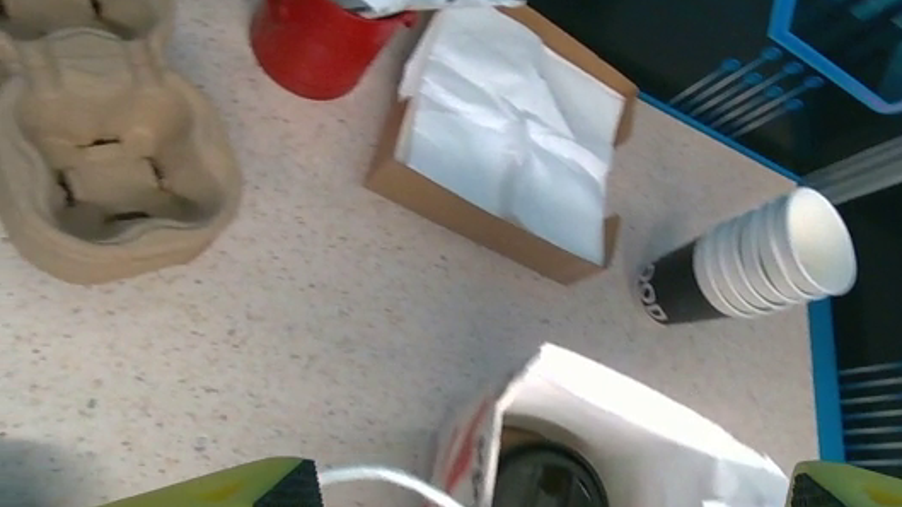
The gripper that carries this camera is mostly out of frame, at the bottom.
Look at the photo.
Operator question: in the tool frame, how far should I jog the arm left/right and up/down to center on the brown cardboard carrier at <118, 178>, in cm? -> Left: 24.4 cm and down: 6.0 cm
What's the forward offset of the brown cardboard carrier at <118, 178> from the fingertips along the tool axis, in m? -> 0.277 m
